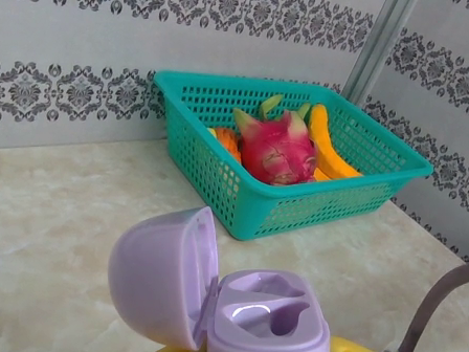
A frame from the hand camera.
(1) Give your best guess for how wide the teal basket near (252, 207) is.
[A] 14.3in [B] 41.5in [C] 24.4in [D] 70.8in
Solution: [A]
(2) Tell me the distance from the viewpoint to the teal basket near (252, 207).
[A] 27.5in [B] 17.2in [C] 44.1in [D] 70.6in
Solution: [B]
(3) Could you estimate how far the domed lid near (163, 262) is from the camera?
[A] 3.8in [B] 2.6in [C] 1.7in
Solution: [B]
